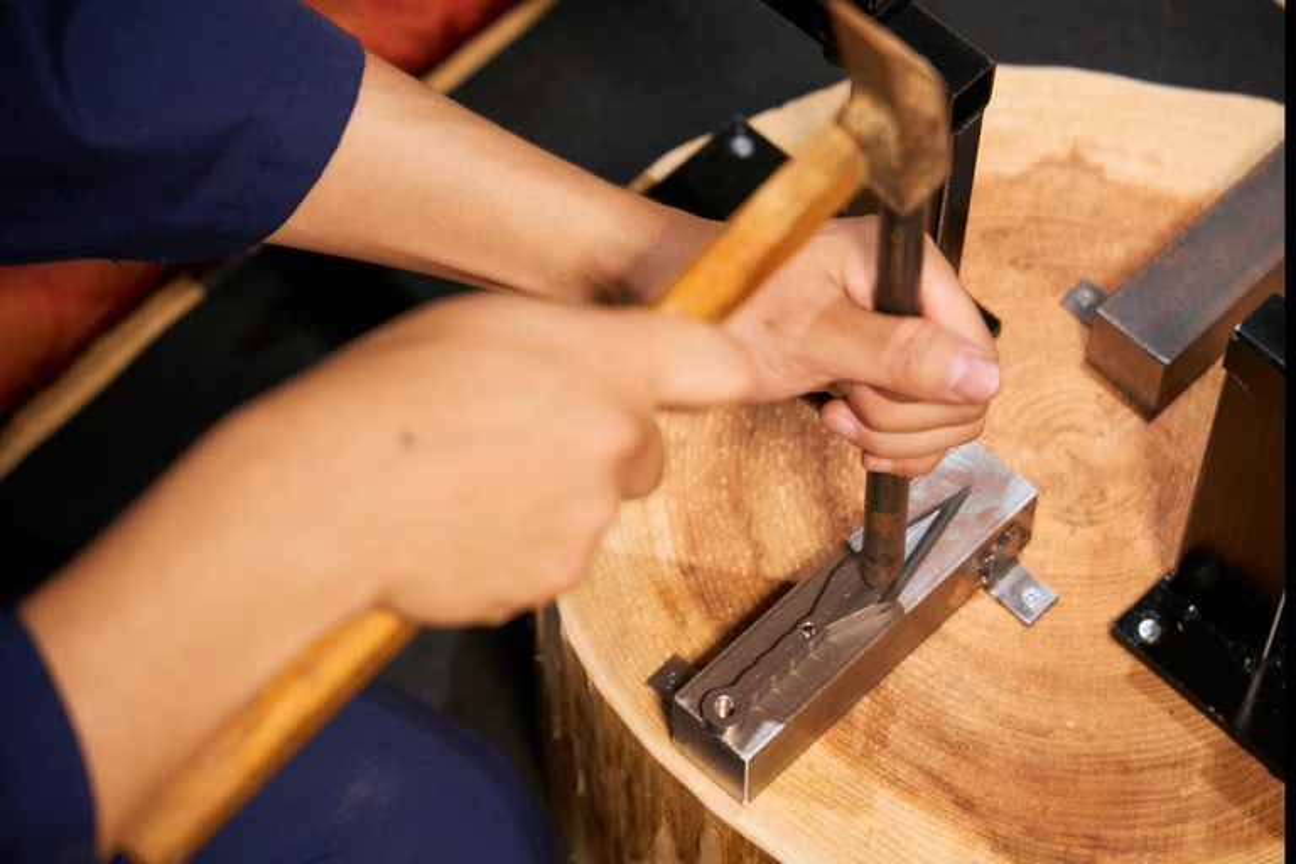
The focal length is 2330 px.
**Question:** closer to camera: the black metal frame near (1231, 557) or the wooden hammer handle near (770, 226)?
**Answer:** The wooden hammer handle.

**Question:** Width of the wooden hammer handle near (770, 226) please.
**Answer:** 2.5 centimetres.

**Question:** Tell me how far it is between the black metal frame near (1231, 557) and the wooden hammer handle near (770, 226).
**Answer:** 34.8 centimetres.

